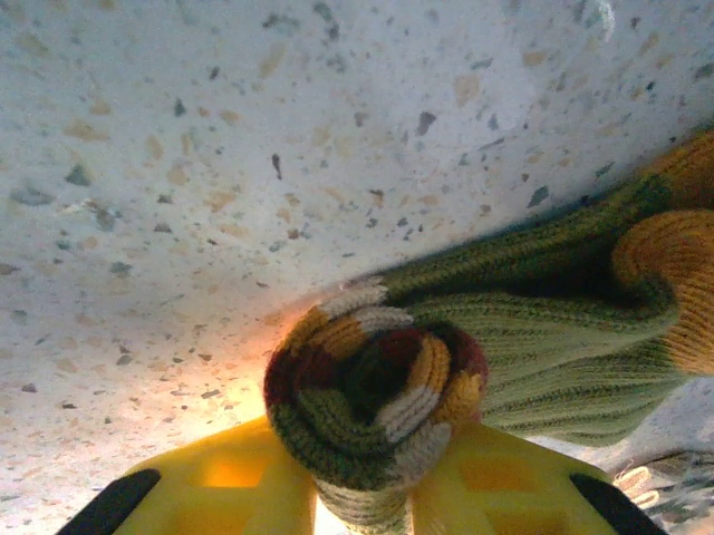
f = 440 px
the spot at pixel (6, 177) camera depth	5.0 cm
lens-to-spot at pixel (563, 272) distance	7.6 cm
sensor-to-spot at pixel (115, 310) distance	6.8 cm
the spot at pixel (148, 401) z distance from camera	8.7 cm
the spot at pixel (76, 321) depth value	6.7 cm
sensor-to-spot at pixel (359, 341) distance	6.9 cm
